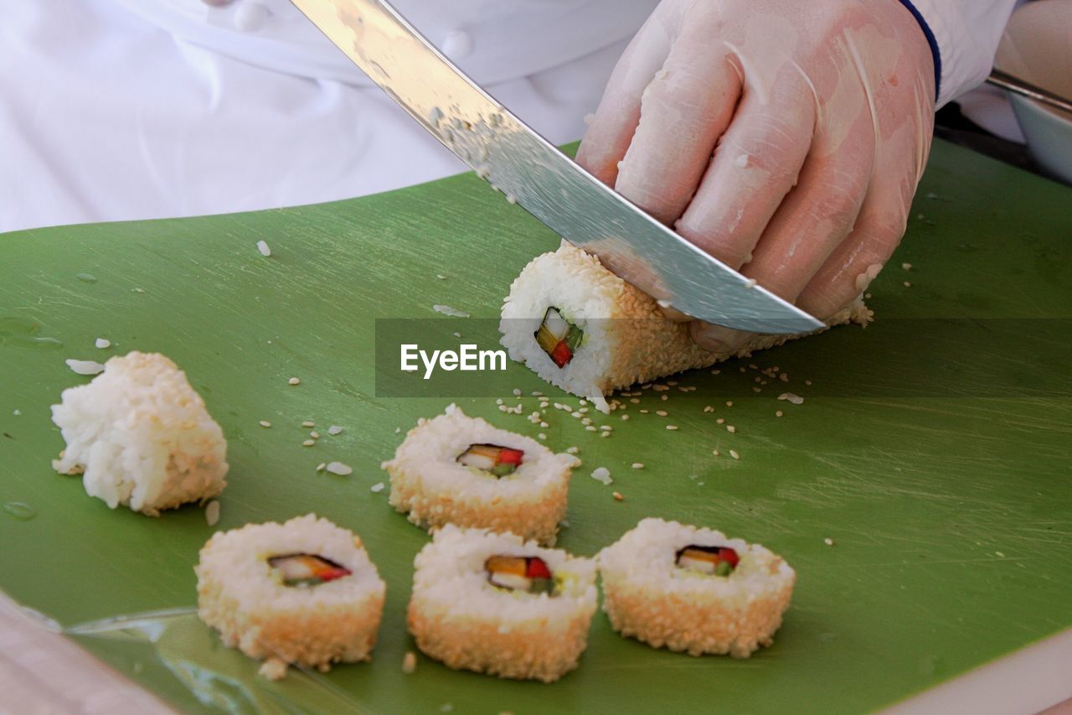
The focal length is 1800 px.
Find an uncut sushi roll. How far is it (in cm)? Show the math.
Location: (603, 329)
Edges: (502, 316), (863, 322)
Size in the image = sqrt((863 - 502)^2 + (322 - 316)^2) = 361 px
Physical size: about 10.5 cm
Depth = focal length * physical size / size in the image = 1800 * 10.5 / 361 = 52.4 cm
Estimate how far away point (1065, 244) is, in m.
0.64
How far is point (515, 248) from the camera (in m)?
0.59
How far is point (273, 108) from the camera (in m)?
0.64
